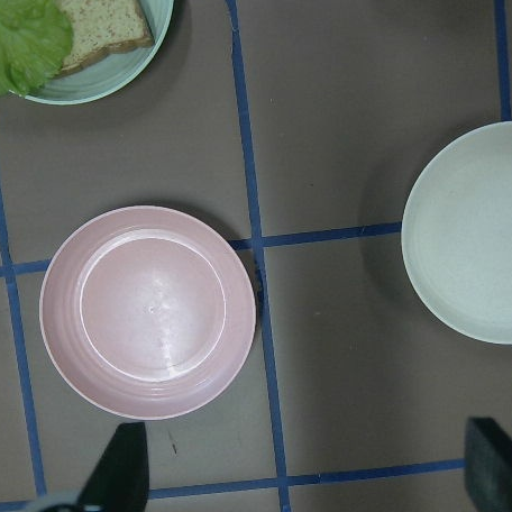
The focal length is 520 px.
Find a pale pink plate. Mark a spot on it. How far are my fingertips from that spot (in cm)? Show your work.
Where the fingertips would meet: at (302, 431), depth: about 16.0 cm
Pale pink plate: at (148, 311), depth: about 50.5 cm
Ahead = object depth - fingertip depth = 50.5 - 16.0 = 34.5 cm
Right of the fingertips: about -12.3 cm
Down from the fingertips: about 0.7 cm
Total distance = sqrt(ahead^2 + right^2 + down^2) = sqrt(34.5^2 + (-12.3)^2 + 0.7^2) = 36.6 cm
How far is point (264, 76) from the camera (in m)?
0.487
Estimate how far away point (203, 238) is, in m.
0.489
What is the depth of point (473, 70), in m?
0.483
